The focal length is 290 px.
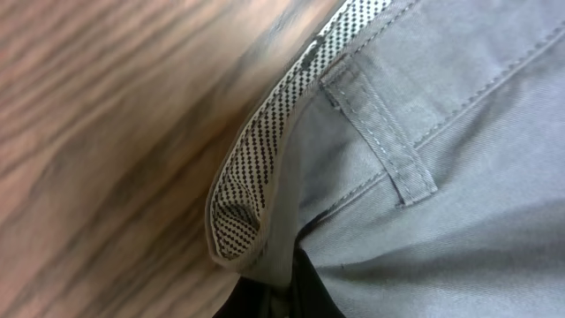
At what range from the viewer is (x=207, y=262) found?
0.10 m

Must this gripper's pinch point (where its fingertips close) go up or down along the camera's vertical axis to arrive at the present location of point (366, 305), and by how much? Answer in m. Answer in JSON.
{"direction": "down", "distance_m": 0.020}

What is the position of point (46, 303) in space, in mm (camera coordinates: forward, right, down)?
(99, -83, 50)

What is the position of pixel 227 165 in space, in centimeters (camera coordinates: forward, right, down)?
(9.1, -1.8, 0.2)

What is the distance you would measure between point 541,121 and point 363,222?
0.07m

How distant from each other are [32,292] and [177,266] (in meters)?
0.05

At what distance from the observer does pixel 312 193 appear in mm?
95

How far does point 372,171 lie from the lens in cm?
9.4

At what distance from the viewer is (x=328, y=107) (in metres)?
0.09

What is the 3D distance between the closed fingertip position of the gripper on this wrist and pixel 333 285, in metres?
0.02

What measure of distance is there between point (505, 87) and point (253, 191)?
0.09 m

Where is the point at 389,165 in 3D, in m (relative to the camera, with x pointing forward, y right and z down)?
(0.094, 0.035, 0.002)

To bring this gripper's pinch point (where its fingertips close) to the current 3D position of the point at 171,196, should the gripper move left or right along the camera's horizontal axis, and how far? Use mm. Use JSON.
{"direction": "left", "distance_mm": 36}

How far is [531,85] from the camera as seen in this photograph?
0.300 ft

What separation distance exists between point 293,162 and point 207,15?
1.99 inches

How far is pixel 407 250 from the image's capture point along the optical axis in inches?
4.00

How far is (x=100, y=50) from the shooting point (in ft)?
0.27

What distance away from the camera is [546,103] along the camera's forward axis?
9.2cm

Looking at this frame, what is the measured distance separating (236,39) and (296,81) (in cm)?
2.2

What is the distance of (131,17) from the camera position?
82mm

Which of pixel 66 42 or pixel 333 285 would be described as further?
pixel 333 285

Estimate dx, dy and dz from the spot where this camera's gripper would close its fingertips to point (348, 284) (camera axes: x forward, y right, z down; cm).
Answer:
(0.8, 2.4, 1.2)

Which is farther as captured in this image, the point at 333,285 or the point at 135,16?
the point at 333,285
